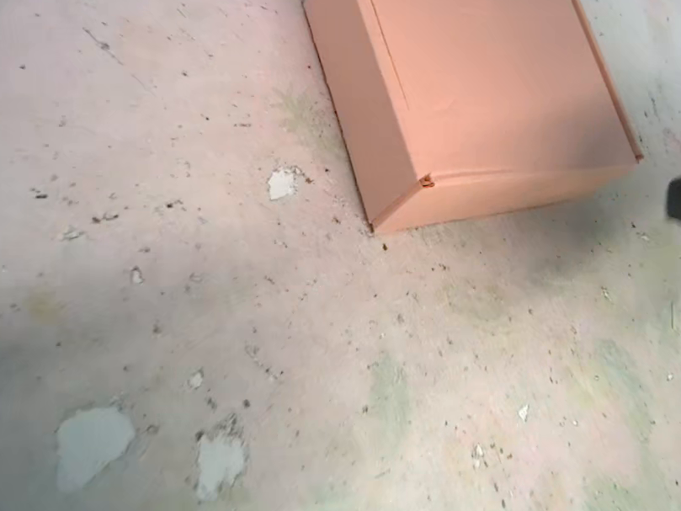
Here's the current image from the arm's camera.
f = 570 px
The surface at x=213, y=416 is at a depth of 19.3 centimetres.
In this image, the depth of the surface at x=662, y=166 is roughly 35.9 centimetres.
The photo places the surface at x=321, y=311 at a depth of 21.9 centimetres.
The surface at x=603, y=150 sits 26.2 centimetres from the camera.
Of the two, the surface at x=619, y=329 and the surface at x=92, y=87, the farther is the surface at x=619, y=329.
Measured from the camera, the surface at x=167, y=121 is 21.6 centimetres away.
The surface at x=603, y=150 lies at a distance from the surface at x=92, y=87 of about 22.0 centimetres.
